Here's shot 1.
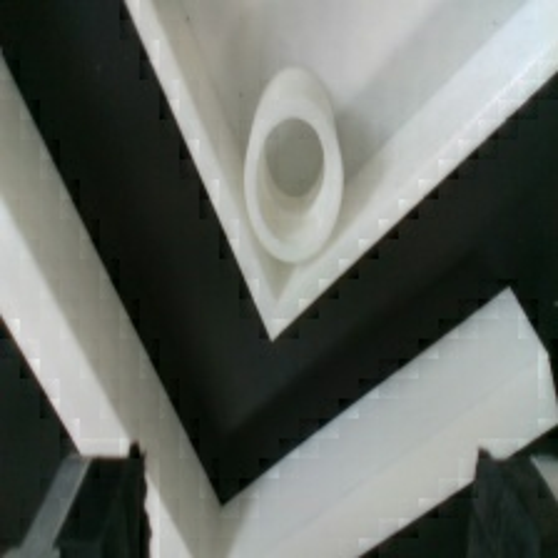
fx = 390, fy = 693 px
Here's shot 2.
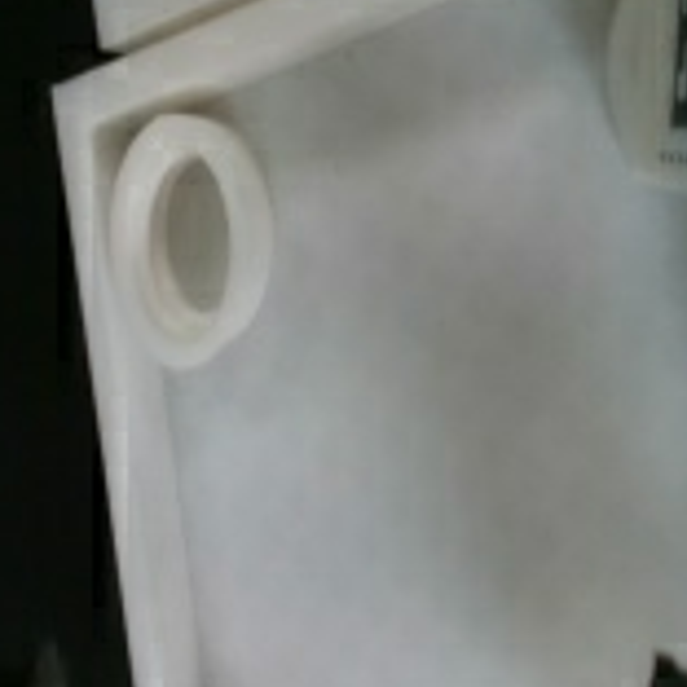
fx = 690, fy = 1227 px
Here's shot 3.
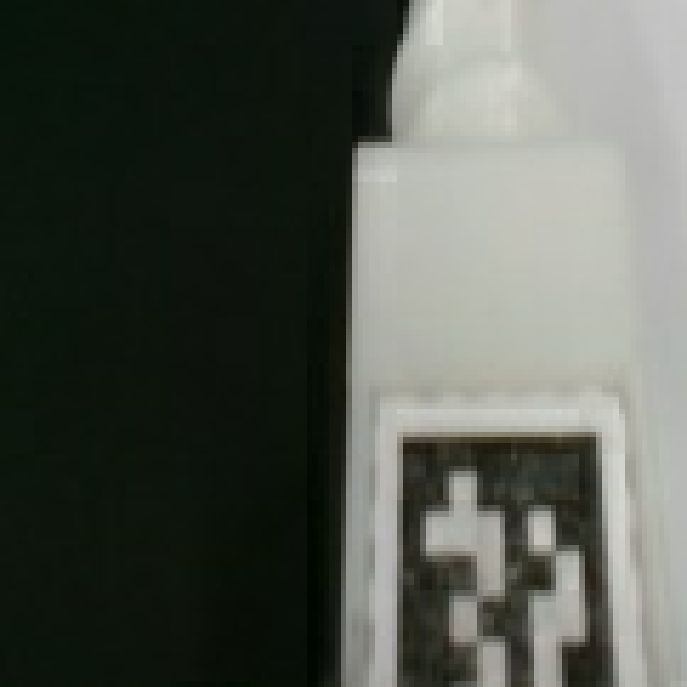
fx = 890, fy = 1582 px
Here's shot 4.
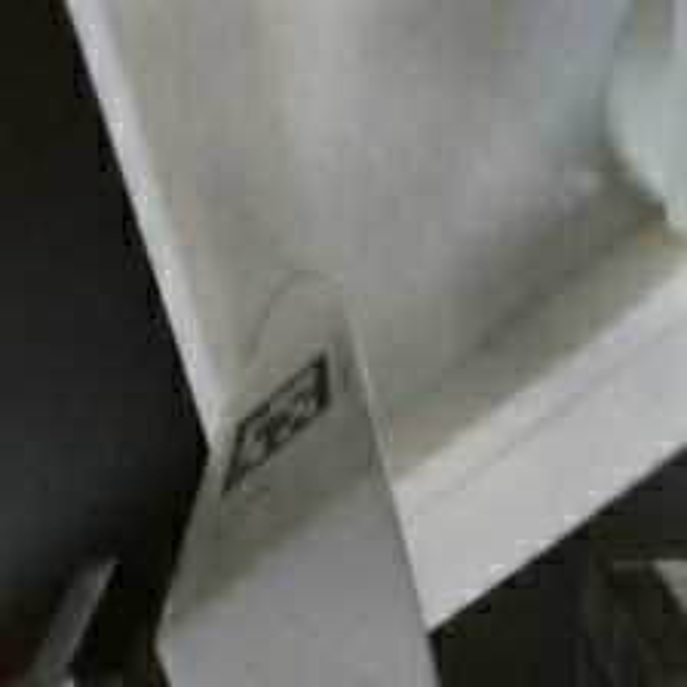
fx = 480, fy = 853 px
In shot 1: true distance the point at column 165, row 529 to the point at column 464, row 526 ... 0.15 metres
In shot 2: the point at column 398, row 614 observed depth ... 0.18 metres
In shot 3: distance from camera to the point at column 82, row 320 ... 0.14 metres
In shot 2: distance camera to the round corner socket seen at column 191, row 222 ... 0.18 metres
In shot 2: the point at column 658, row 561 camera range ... 0.17 metres
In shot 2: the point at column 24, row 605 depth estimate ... 0.20 metres
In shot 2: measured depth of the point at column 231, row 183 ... 0.15 metres
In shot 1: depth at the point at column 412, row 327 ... 0.17 metres
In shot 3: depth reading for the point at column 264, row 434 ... 0.13 metres
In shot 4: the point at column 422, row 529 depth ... 0.13 metres
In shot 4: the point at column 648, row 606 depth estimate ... 0.07 metres
